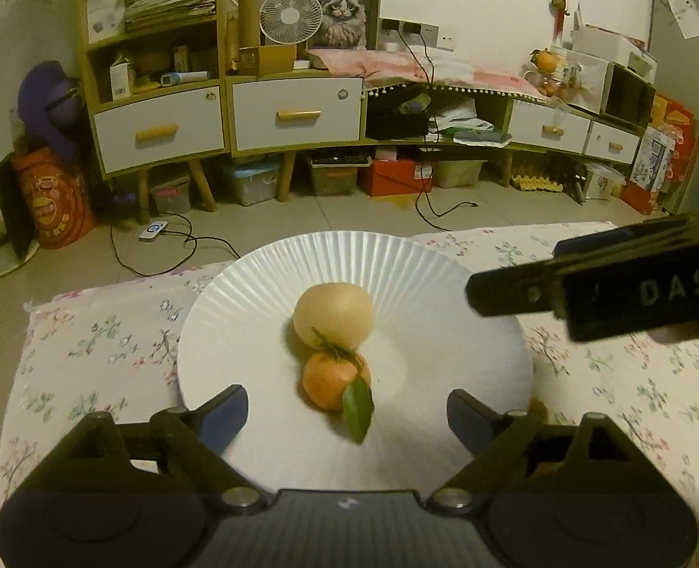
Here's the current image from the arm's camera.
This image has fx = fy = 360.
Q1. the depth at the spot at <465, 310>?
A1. roughly 24.6 cm

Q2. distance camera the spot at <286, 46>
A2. roughly 84.1 cm

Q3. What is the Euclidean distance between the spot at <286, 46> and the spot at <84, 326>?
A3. roughly 92.4 cm

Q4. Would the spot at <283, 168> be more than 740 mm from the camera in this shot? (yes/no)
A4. yes

